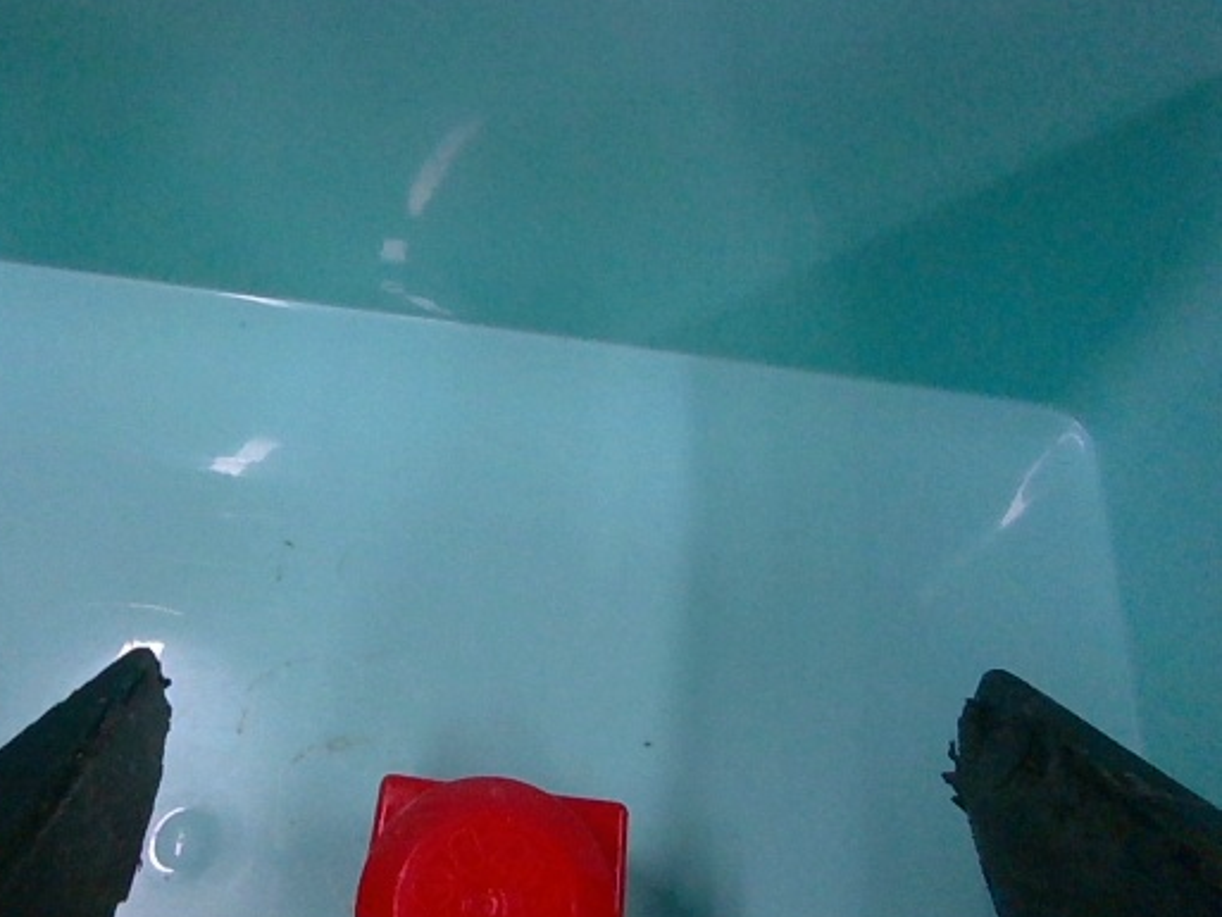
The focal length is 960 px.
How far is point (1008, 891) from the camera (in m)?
0.107
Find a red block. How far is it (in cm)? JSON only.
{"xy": [484, 903], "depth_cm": 9.3}
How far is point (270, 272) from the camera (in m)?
0.197
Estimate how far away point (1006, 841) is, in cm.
9.4
